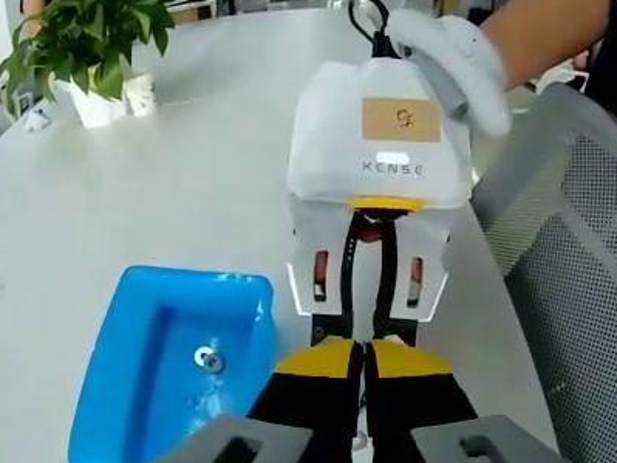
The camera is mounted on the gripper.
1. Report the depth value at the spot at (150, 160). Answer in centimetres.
42.5
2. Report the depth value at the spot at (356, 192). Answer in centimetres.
10.6
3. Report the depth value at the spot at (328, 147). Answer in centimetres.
10.7
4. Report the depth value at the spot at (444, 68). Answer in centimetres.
9.9
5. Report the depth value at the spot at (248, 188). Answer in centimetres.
36.6
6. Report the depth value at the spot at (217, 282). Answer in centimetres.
21.6
